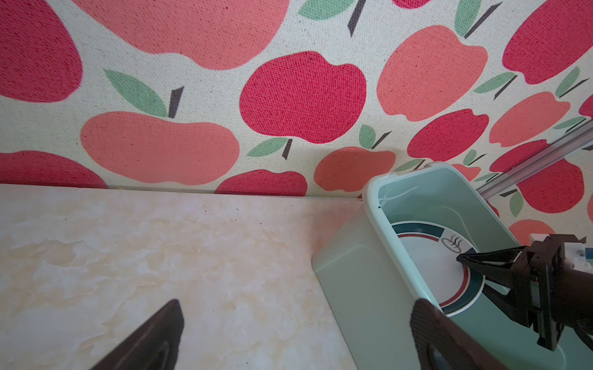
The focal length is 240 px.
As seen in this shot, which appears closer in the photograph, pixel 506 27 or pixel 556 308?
pixel 556 308

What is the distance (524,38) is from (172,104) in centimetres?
49.4

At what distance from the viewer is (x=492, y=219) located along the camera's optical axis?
1.206 feet

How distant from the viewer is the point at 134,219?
330mm

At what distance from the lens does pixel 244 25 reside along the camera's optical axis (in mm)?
229

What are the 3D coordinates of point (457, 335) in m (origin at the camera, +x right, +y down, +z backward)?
(0.049, 0.042, -0.072)

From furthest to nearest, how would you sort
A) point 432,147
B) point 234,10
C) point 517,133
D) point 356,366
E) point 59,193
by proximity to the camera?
1. point 517,133
2. point 432,147
3. point 356,366
4. point 59,193
5. point 234,10

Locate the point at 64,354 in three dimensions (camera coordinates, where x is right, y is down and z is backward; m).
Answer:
(-0.230, 0.157, -0.241)

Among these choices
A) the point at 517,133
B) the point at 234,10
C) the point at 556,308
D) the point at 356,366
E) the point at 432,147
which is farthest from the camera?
the point at 517,133

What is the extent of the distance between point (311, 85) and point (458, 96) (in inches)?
10.77

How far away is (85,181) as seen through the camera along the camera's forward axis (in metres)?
0.332

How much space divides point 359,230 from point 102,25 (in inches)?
12.49

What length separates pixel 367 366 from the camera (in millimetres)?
318

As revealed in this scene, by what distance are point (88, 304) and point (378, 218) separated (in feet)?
1.083

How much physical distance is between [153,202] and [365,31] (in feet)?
1.175

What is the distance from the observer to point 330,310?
0.378 m

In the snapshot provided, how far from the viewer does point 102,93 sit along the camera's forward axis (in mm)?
246

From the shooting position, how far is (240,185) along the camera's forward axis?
430 millimetres

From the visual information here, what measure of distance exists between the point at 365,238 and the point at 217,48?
254mm

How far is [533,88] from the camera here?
42.5 cm

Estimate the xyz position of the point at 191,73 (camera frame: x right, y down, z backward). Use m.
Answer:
(-0.114, -0.114, -0.252)

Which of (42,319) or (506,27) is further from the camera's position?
(506,27)

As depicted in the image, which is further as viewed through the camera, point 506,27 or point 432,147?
point 432,147
